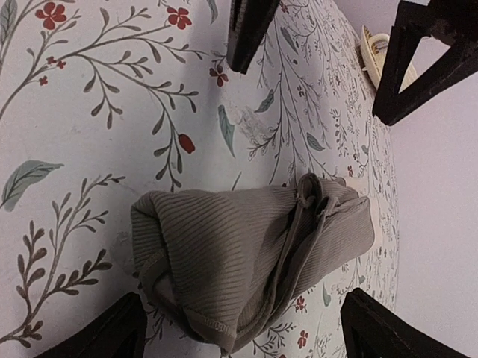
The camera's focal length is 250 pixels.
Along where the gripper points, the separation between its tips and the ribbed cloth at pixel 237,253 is 0.7 centimetres.
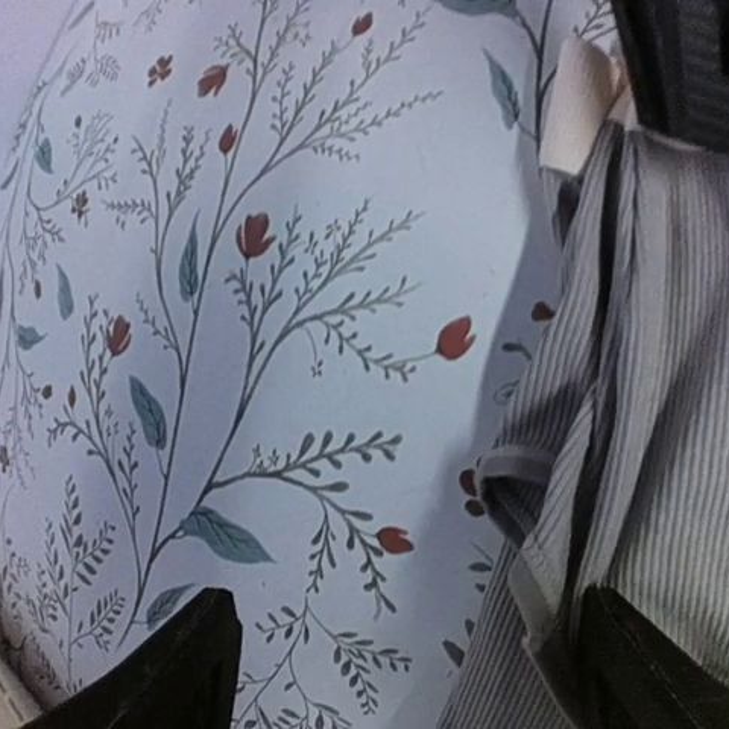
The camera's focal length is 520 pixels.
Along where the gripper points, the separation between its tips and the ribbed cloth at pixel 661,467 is 1.1 centimetres.
